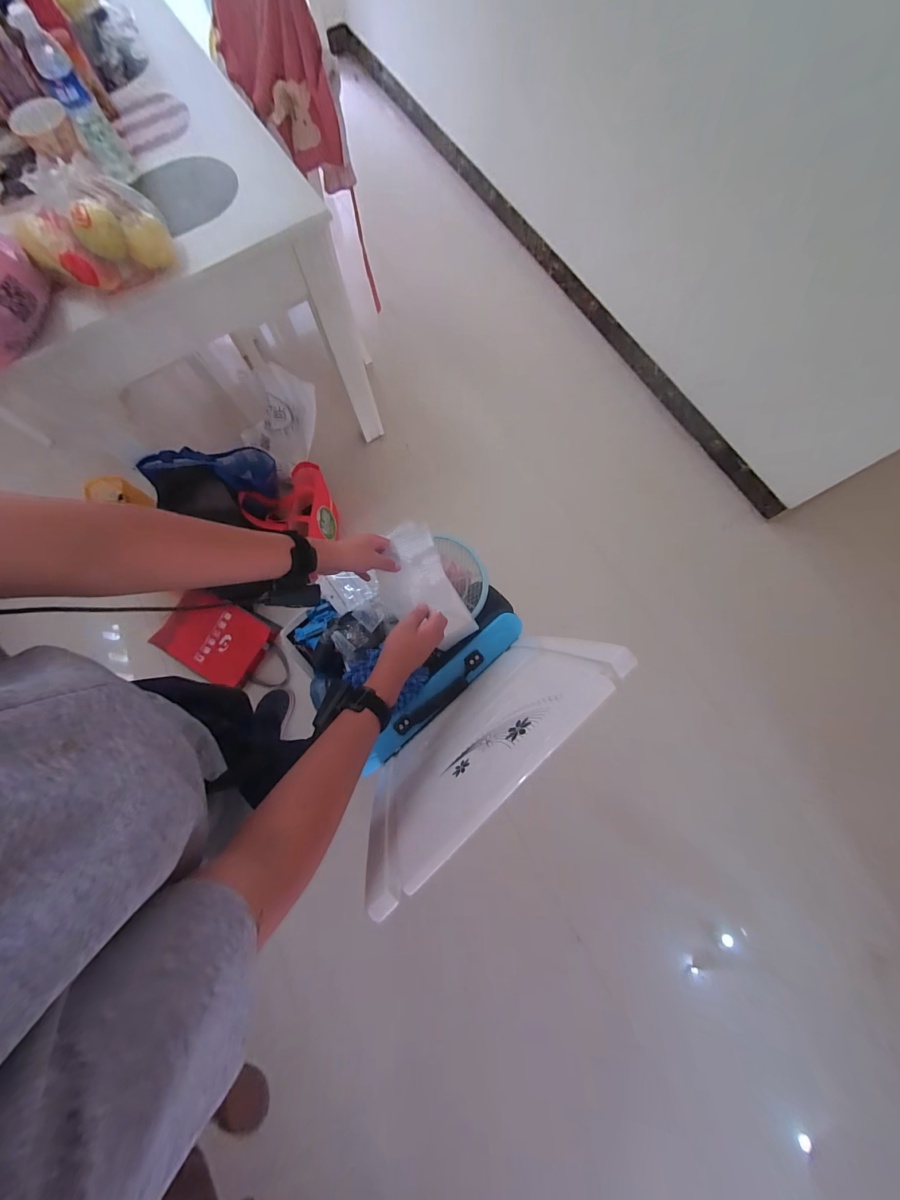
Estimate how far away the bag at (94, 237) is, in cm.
76.1
